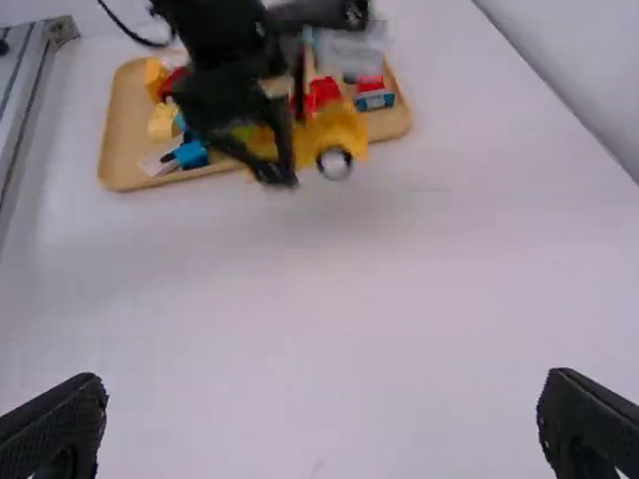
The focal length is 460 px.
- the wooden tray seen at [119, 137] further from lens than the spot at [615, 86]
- Yes
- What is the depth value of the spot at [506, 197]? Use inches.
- 18.3 in
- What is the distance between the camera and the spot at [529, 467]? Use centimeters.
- 32.2 cm
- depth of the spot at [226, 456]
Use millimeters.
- 347 mm
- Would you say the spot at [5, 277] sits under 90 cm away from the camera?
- Yes
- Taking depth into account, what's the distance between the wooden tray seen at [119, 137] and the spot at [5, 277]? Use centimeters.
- 21.4 cm
